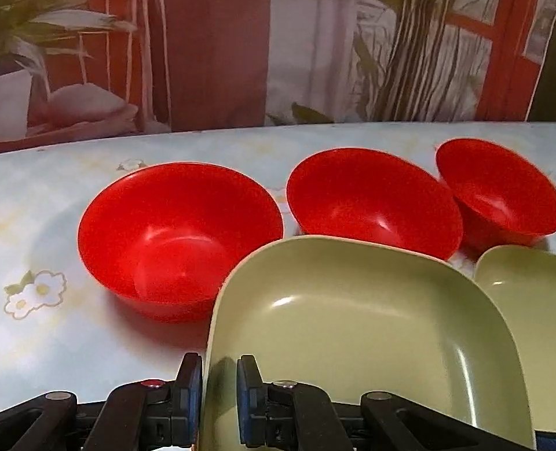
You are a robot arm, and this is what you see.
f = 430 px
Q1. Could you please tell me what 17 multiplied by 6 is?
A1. 17 multiplied by 6 is 102.

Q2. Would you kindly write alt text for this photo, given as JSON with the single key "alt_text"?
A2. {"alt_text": "Red bowls and pale green dishes on a pale floral surface, with black gripper parts in the foreground"}

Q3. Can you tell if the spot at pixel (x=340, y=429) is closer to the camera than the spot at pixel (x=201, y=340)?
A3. yes

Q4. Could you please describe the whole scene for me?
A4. Several shiny red bowls sit on a pale surface with a floral pattern, in front of a reddish printed backdrop. Pale green dishes stand nearer the camera, and one of them partly hides the bowls behind it. Black gripper parts reach in from the bottom of the picture.

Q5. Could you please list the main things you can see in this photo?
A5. I can see red bowls, pale green dishes, a pale floral table covering, a printed backdrop and black gripper parts.

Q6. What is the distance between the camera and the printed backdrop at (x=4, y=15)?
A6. roughly 33 cm

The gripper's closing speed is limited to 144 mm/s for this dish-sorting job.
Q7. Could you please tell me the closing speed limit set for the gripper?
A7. The gripper's closing speed is limited to 144 mm/s.

